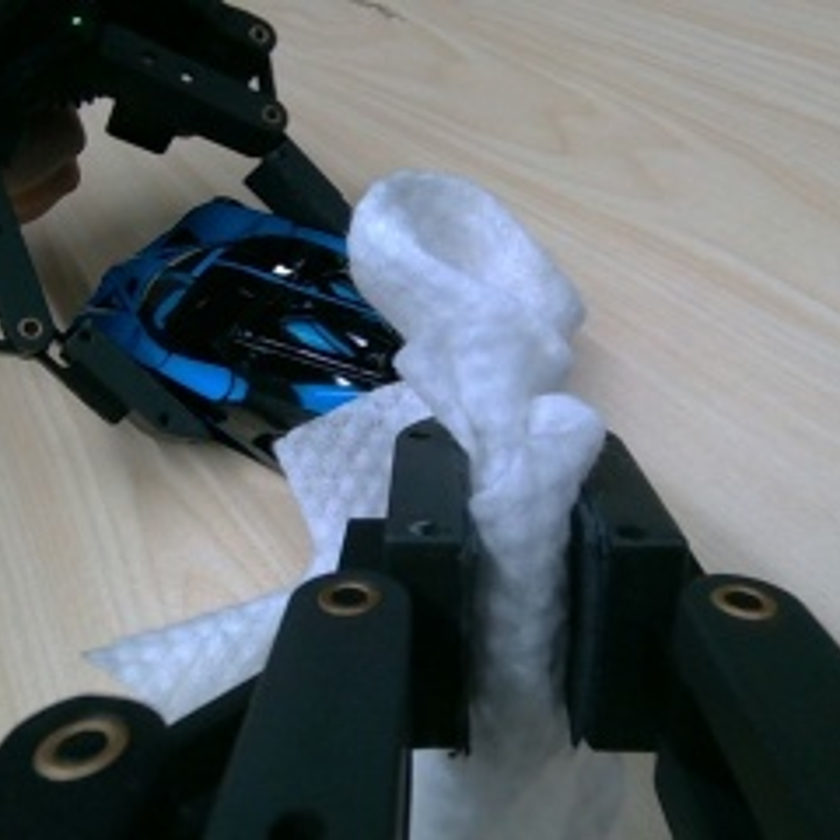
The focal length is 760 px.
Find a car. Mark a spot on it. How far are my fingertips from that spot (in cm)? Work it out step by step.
Where the fingertips would meet: pixel (486, 464), depth ≈ 11.2 cm
Car: pixel (232, 306), depth ≈ 20.0 cm
Forward = object depth − fingertip depth = 20.0 − 11.2 = 8.8 cm
Right of the fingertips ≈ -6.0 cm
Down from the fingertips ≈ -3.6 cm
Distance = √(forward² + right² + down²) = √(8.8² + (-6.0)² + (-3.6)²) = 11.2 cm
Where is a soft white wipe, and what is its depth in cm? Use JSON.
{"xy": [446, 281], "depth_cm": 10.0}
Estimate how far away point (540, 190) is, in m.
0.240
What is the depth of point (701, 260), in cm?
20.4
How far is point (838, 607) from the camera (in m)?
0.141
